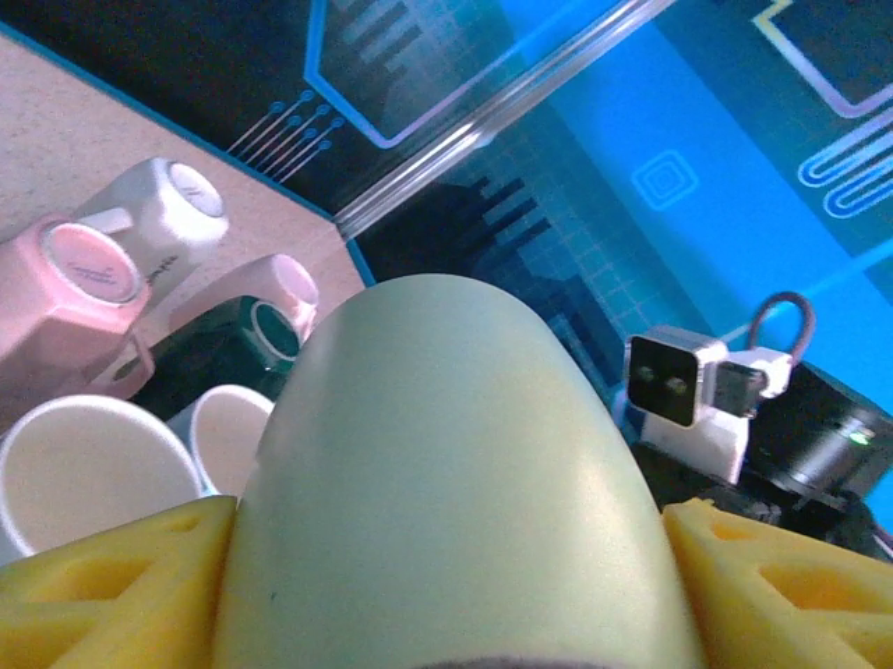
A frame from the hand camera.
tcp to the pink ceramic mug seen at 73,291 along the approach axis, how far
Reply in plain English.
Answer: The forward offset of the pink ceramic mug seen at 73,291 from the gripper's fingertips along the gripper's pointing direction is 145 mm.
tcp to the white mug seen at 221,425 along the approach axis, how far
Reply in plain English.
Answer: The forward offset of the white mug seen at 221,425 from the gripper's fingertips along the gripper's pointing direction is 172 mm.
I need to line up with the white mug seen at 221,425. How far sideways? Reply in plain English.
Answer: The sideways correction needed to align the end effector with the white mug seen at 221,425 is 128 mm to the left.
is the pink ceramic mug seen at 73,291 left of the jaws
Reply YES or NO.
Answer: YES
